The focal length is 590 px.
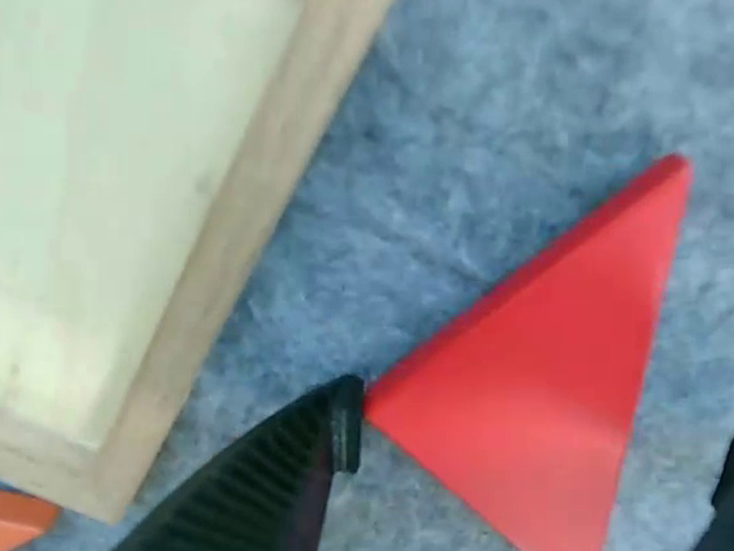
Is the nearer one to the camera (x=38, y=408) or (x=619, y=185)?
(x=619, y=185)

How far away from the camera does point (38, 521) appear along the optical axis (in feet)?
0.422

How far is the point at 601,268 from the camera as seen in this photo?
0.091 meters

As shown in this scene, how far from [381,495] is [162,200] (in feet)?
0.248

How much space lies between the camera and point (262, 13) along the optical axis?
0.284ft

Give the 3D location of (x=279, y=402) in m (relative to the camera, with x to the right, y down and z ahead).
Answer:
(-0.018, 0.026, 0.119)

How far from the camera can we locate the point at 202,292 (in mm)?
100

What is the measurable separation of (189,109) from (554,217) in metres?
0.062

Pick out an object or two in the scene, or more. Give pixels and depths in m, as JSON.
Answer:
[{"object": "red triangle", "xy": [558, 359], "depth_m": 0.099}, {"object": "wooden tray", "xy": [254, 228], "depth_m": 0.094}]

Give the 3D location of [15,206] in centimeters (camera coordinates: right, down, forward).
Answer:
(-6.0, -1.2, 10.4)

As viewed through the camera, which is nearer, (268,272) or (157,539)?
(157,539)

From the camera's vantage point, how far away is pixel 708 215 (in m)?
0.097

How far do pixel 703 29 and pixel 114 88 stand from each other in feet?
0.293

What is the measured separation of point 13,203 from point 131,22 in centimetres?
3.8

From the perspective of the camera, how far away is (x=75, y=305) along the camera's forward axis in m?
0.111

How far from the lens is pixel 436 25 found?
88mm

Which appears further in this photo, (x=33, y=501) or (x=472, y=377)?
(x=33, y=501)

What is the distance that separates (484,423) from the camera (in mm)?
106
